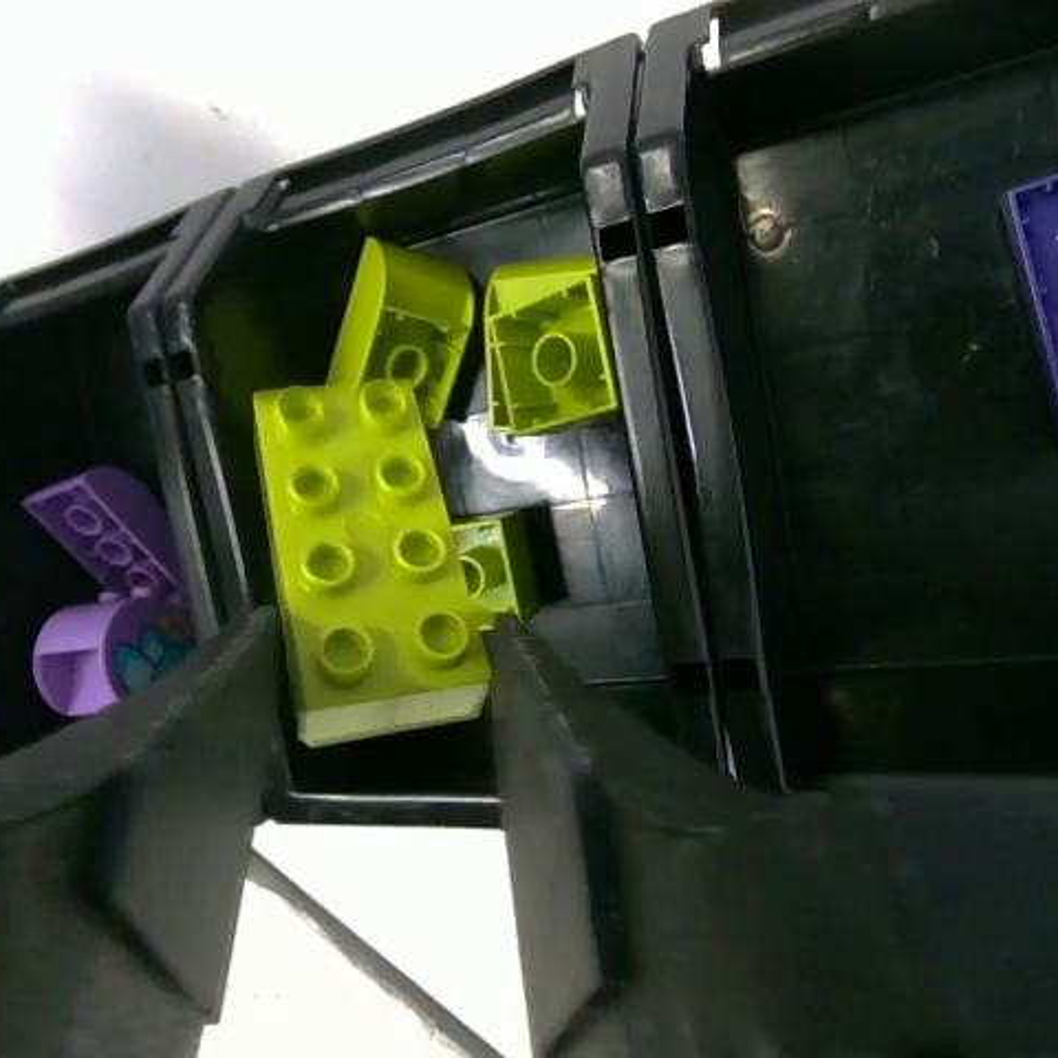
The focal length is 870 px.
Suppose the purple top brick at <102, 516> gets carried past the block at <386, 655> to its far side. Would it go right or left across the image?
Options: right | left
right

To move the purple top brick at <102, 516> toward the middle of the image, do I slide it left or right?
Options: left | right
right

